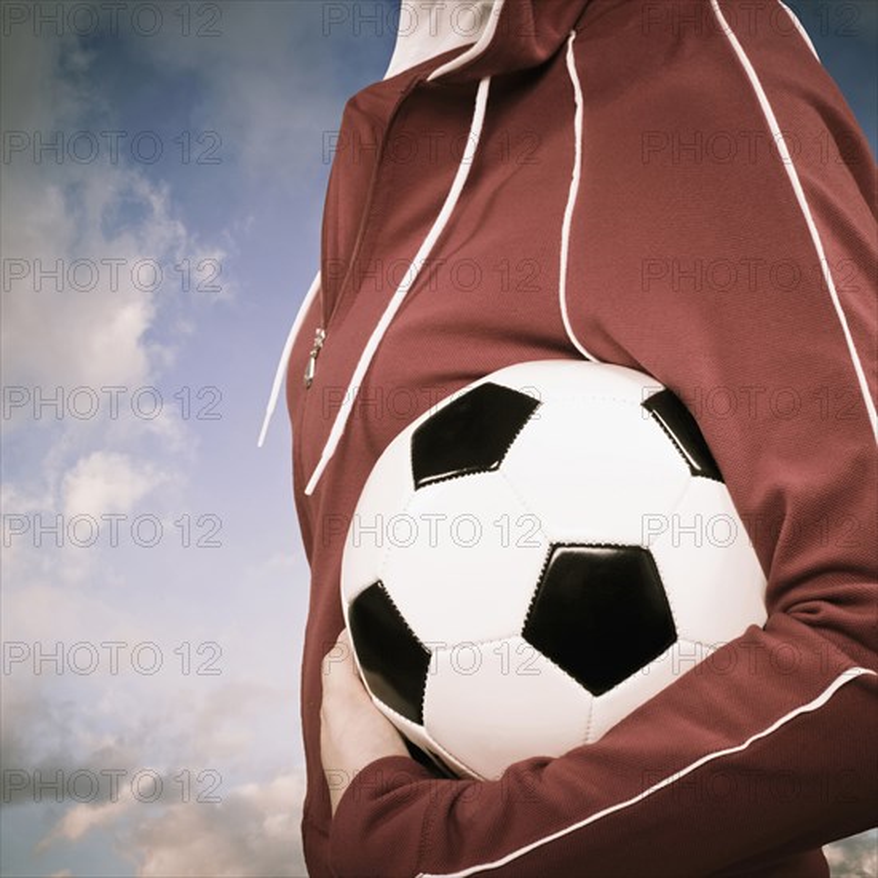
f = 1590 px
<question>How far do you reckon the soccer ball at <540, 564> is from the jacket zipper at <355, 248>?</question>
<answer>294mm.</answer>
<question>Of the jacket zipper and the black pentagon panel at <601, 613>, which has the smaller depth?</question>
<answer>The black pentagon panel.</answer>
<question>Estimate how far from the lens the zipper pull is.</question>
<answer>981mm.</answer>
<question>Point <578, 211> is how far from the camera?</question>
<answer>830mm.</answer>
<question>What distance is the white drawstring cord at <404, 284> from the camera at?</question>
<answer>911mm.</answer>
